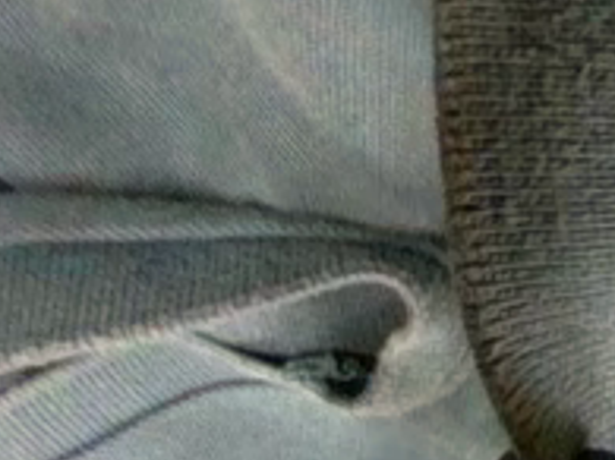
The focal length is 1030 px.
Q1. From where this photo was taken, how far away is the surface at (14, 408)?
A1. 0.193 meters

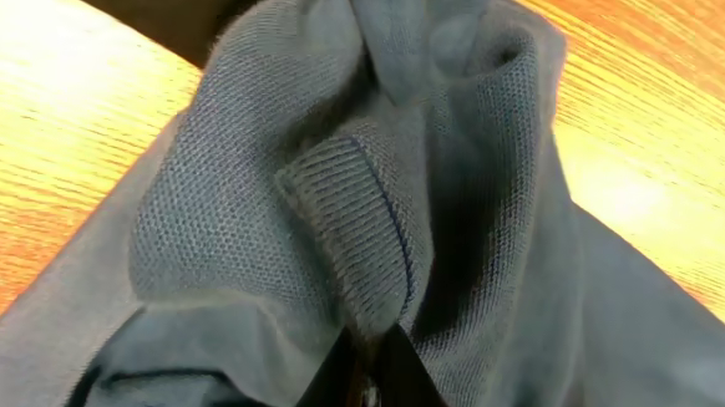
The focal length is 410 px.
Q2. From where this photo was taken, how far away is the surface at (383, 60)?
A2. 0.149 meters

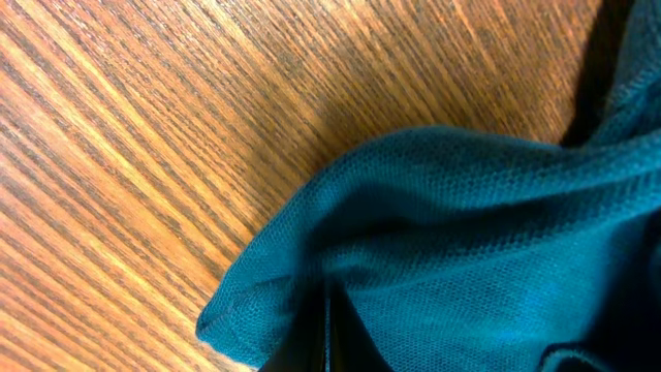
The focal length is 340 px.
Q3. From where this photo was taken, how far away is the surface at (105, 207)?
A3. 0.086 meters

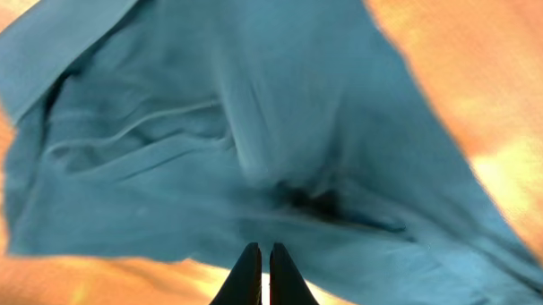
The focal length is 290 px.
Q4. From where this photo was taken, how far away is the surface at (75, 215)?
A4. 0.235 meters

